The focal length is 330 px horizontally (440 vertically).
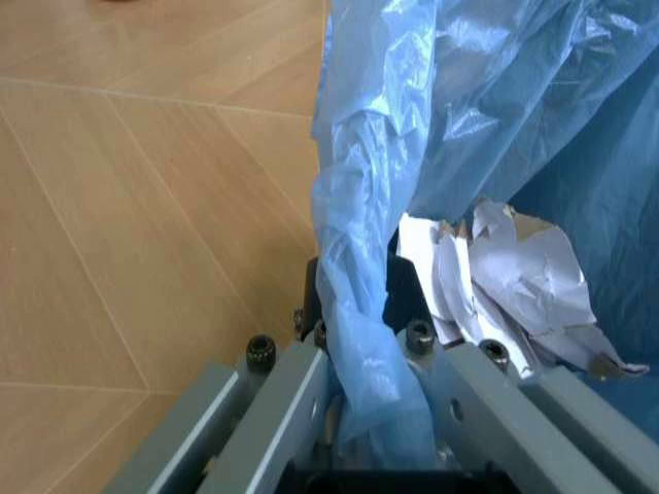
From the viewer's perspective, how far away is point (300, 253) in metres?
0.520

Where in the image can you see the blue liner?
[359,341]

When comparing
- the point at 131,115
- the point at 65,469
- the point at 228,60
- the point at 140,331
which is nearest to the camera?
the point at 65,469

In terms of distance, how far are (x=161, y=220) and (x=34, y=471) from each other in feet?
0.889

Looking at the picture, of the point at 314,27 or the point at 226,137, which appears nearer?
the point at 226,137

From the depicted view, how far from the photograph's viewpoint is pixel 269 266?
50.5 cm

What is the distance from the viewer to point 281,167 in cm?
58.6

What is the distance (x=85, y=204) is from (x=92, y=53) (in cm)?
28.7

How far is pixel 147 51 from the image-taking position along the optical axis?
66.9 centimetres

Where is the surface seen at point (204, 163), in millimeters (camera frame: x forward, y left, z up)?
(571, 205, 111)

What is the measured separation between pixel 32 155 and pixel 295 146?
0.426m

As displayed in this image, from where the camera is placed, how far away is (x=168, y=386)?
421mm

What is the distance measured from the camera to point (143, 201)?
52.7 cm

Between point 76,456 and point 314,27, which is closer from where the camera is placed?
point 76,456

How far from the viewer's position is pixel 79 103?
0.595 metres

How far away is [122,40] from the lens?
0.674 meters

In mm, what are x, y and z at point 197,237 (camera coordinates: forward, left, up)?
(511, 195, 14)

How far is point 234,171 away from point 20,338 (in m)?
0.332
